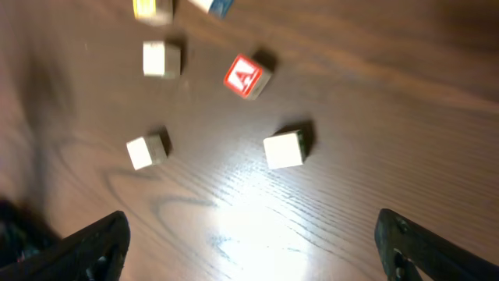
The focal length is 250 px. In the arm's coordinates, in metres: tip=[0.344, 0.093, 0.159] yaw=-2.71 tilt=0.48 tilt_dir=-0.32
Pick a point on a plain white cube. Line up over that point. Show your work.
Plain white cube: at (283, 145)
Spot straight below the gripper: (306, 160)
Gap right in the image ≈ -0.019 m
Gap up in the image ≈ 0.015 m
Image right, in the arm's axes = (cos(yaw), sin(yaw)) = (cos(-2.71), sin(-2.71)) = (-0.908, -0.418)
Image up, in the arm's axes = (-sin(yaw), cos(yaw)) = (0.418, -0.908)
Move = gap right * image right + gap up * image up = -0.019 * (-0.908, -0.418) + 0.015 * (0.418, -0.908) = (0.024, -0.006) m
Goal = tip + move = (0.344, 0.093) + (0.024, -0.006) = (0.368, 0.087) m
Length of the move = sqrt(0.024^2 + (-0.006)^2) = 0.025 m
Lined up before moving (within 0.02 m)? 0.025 >= 0.02, so no
